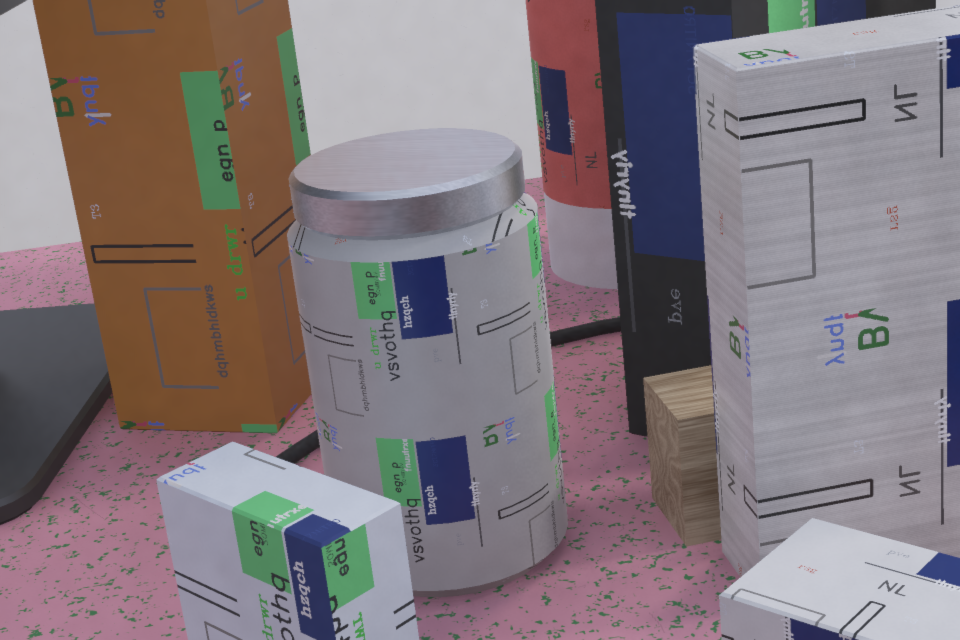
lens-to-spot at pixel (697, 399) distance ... 531 mm
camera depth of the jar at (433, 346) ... 484 mm
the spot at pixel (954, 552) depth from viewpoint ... 501 mm
